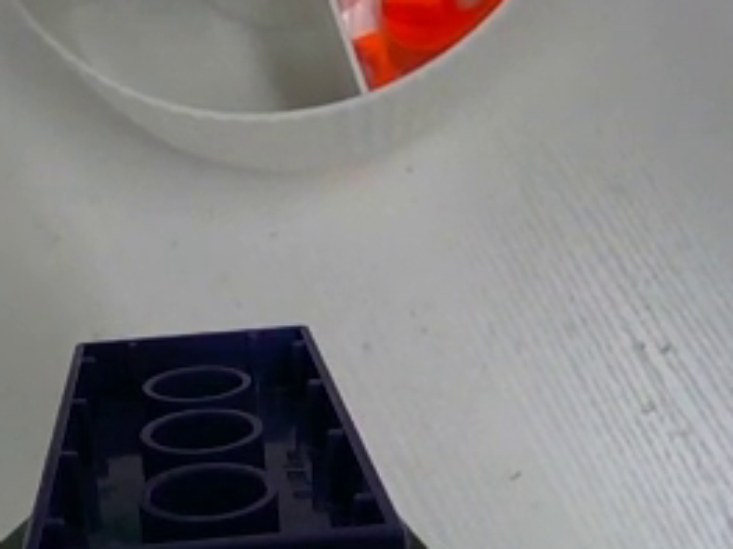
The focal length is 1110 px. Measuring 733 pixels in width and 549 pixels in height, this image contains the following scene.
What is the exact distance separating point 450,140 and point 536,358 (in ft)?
0.237

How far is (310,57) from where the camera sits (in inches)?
12.91

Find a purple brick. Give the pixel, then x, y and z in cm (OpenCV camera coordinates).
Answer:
(213, 477), at (-1.5, 2.0, 10.6)

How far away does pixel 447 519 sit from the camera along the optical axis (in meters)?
0.339

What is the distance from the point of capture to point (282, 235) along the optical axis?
0.348 meters

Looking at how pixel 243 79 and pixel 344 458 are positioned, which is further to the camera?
pixel 243 79

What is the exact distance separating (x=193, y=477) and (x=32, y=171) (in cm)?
26.7

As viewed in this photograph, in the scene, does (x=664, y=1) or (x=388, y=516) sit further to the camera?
(x=664, y=1)

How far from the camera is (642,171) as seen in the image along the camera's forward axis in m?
0.349

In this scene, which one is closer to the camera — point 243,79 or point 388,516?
point 388,516

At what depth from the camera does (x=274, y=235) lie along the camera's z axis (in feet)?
1.140

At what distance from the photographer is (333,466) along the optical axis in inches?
4.33

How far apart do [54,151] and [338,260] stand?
98 mm

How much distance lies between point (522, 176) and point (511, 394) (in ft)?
0.220

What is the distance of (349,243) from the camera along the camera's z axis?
34.7cm

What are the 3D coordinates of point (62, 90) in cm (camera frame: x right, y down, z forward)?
(-9.8, -5.9, 35.2)

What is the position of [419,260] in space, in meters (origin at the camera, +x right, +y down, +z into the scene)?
(0.016, -0.004, 0.347)

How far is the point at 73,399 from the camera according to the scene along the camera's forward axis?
0.123 m
